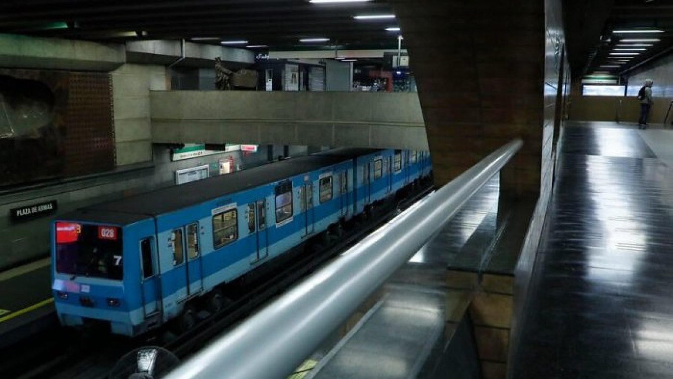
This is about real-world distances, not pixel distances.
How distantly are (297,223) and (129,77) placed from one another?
29.6 feet

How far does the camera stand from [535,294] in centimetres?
396

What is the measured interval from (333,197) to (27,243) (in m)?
7.95

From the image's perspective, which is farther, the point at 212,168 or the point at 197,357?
the point at 212,168

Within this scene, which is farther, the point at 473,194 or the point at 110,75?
the point at 110,75

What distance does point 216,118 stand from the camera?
1797 cm

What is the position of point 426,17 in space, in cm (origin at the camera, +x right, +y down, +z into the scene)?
(84, -159, 517)

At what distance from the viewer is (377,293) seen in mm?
1164

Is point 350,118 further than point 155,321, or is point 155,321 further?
point 350,118

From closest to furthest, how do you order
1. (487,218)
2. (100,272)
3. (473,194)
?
1. (473,194)
2. (487,218)
3. (100,272)

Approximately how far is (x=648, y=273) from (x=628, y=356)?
5.85 feet

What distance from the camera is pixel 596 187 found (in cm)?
888

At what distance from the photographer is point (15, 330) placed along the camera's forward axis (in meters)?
9.42

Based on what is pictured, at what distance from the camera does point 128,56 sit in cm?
1775

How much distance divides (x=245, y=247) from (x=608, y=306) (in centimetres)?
791

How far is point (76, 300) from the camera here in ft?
29.1

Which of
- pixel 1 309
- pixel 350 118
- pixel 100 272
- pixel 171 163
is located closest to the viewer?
pixel 100 272

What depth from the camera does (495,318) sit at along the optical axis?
8.50ft

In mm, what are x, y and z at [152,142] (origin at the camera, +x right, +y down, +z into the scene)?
(-6290, -1585, 19031)

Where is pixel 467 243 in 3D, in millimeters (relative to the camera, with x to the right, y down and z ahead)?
(560, 232, 2395)

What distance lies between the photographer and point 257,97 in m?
17.4

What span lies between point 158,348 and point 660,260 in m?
4.80

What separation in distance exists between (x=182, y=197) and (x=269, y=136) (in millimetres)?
7867
